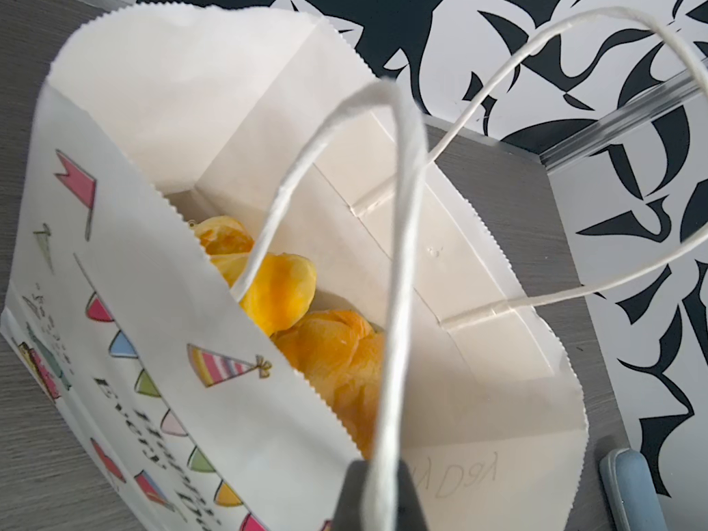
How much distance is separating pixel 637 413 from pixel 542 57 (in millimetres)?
574

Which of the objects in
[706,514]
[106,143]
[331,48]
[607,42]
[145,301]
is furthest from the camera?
[706,514]

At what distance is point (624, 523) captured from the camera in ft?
2.119

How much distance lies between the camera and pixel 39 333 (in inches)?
9.34

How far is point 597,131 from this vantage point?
826 millimetres

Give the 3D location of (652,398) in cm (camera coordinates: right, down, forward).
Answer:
(50.1, 20.6, 77.1)

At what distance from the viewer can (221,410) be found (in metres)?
0.152

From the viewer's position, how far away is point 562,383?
216 mm

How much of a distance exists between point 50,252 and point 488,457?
205 mm

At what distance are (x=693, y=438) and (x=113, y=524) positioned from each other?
2.644 ft

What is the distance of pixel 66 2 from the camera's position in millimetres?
415

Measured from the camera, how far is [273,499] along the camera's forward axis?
0.520 feet

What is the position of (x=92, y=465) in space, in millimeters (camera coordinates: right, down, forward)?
(-173, 123, 326)

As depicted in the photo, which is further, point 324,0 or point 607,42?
point 607,42

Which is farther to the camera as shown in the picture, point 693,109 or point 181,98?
point 693,109

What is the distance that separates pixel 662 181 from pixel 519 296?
718 mm

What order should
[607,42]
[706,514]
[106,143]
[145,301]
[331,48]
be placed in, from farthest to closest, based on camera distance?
[706,514]
[607,42]
[331,48]
[145,301]
[106,143]

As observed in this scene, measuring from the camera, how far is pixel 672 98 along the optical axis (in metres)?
0.737

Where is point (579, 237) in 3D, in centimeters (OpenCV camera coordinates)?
(43.0, -5.1, 86.4)

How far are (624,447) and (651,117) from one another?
51.7 centimetres

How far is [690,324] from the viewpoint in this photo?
728 mm

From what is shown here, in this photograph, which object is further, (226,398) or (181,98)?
(181,98)

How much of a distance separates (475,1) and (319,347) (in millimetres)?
459
